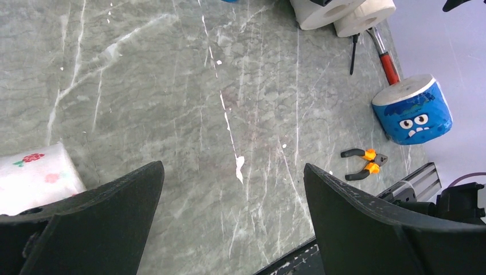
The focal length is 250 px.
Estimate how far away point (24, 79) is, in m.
0.195
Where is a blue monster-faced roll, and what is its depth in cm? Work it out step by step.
Pixel: (410, 108)
Opposite edges: (399, 82), (426, 141)
Span in pixels = sqrt((426 - 399)^2 + (141 - 82)^2) = 65 px
True span ≈ 12.5 cm
Distance = focal length * true span / span in pixels = 250 * 12.5 / 65 = 48.1 cm
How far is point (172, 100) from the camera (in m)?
0.265
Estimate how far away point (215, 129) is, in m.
0.289
